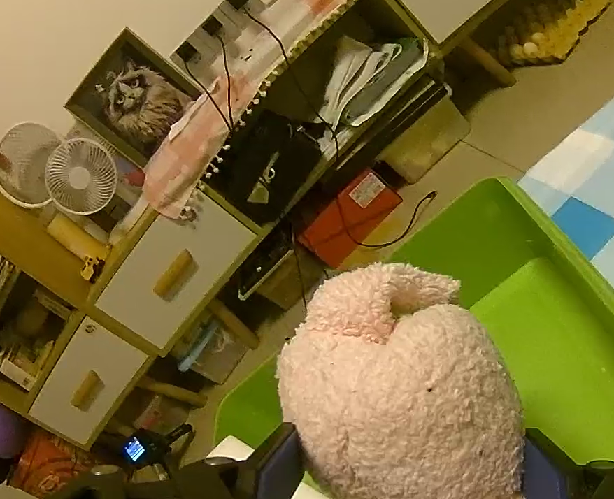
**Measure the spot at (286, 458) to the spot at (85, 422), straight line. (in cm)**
129.9 cm

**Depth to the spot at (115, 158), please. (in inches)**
48.5 in

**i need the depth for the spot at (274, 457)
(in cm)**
11.1 cm

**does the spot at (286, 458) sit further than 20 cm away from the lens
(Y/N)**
N

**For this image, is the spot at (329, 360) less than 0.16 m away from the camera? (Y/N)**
Y

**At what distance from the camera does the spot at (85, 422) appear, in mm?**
1216 mm

